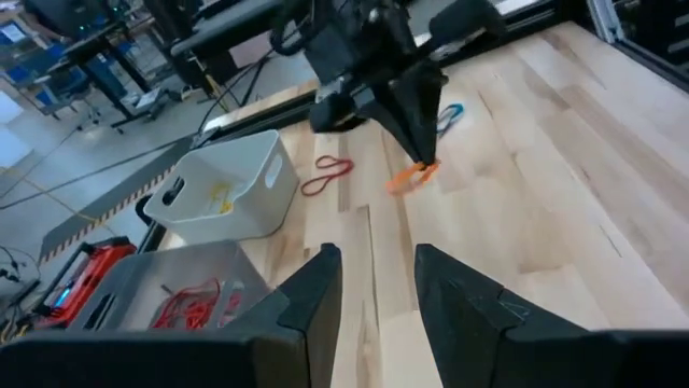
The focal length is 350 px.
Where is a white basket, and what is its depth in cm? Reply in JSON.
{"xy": [238, 172], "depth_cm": 58.0}
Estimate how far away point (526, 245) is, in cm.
31.9
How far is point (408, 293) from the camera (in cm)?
33.3
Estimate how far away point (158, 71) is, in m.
4.90
